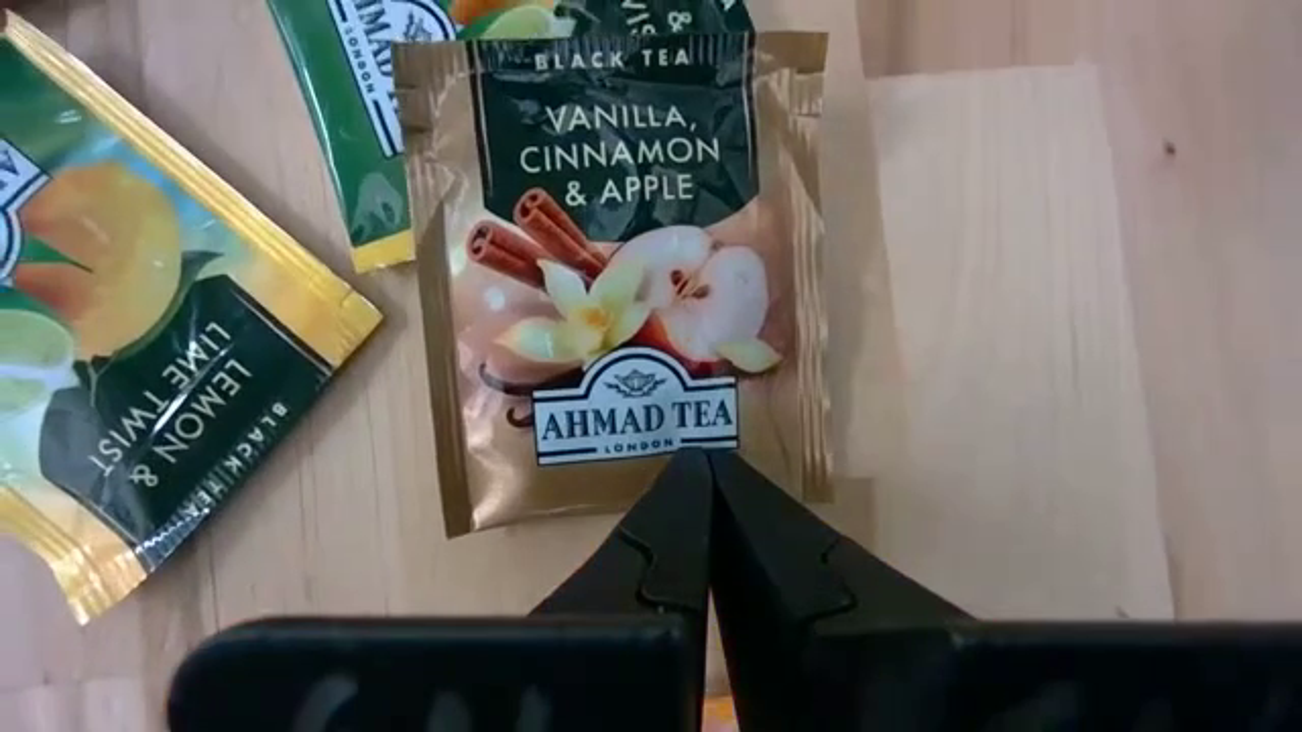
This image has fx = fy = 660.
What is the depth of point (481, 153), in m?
0.082
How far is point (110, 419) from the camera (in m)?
0.085
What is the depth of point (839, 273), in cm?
8.9
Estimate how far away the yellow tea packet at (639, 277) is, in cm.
8.4
